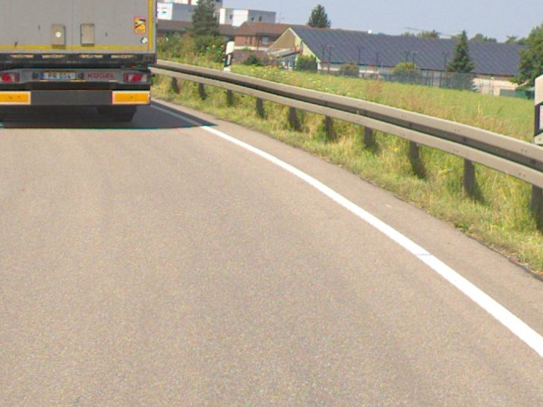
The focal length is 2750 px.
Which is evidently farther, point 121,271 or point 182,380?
point 121,271

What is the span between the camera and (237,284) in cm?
1695

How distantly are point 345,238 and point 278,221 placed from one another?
183cm

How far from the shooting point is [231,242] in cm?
2000

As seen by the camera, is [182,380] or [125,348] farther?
[125,348]

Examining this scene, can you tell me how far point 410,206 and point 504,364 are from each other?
1094cm

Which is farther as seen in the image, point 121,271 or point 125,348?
point 121,271

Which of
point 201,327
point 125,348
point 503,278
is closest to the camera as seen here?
point 125,348

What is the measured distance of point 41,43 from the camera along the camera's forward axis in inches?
1583

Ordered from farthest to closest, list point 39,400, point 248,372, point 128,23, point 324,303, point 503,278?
1. point 128,23
2. point 503,278
3. point 324,303
4. point 248,372
5. point 39,400

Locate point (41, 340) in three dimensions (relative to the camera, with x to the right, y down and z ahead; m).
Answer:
(-1.15, 0.68, 13.84)

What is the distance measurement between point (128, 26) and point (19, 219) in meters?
18.1

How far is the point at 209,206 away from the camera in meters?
23.8

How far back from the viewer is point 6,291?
16.3 meters

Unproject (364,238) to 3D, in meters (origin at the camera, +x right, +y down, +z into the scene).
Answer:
(0.69, 0.26, 20.57)

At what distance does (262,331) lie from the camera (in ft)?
46.7

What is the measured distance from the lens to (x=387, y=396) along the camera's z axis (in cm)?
1178

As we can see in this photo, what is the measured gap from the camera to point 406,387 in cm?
1206

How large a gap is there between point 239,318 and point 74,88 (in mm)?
26049

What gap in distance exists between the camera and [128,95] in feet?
133

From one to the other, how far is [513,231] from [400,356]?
26.1 ft

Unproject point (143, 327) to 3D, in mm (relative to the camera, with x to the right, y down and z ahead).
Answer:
(-670, 646, 14405)

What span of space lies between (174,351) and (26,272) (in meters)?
4.38
